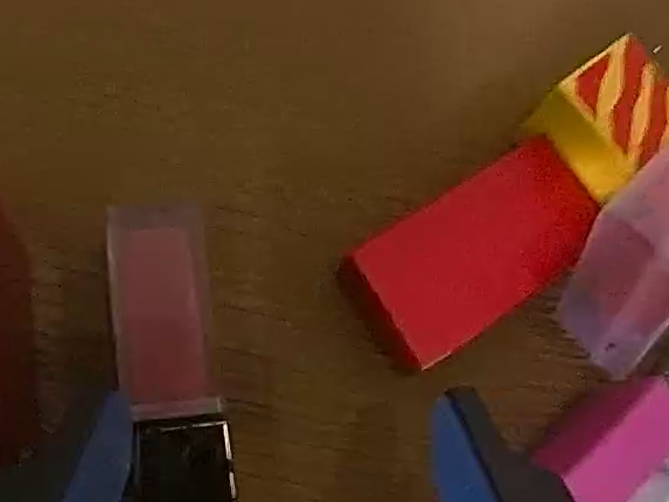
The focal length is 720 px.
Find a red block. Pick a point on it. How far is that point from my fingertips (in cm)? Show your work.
Where the fingertips would meet: pixel (278, 388), depth ≈ 13.1 cm
Red block: pixel (443, 273), depth ≈ 15.7 cm
Forward = object depth - fingertip depth = 15.7 - 13.1 = 2.6 cm
Right of the fingertips ≈ 3.7 cm
Down from the fingertips ≈ -1.9 cm
Total distance = √(forward² + right² + down²) = √(2.6² + 3.7² + (-1.9)²) = 4.9 cm
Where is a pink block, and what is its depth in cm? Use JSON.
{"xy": [612, 441], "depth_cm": 13.1}
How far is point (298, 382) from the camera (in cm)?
16.0
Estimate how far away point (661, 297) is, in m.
0.133
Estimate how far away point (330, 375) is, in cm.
16.2
